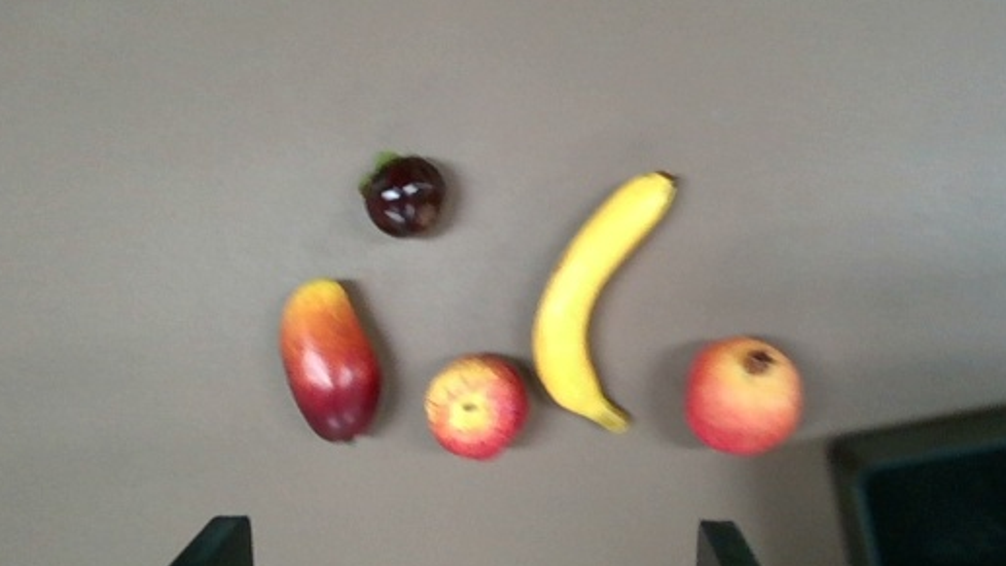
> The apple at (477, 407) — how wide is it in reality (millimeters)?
72 mm
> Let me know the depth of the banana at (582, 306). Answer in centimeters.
53.7 cm
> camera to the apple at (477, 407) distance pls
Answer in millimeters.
518 mm
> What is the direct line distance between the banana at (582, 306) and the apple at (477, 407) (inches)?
4.0 in
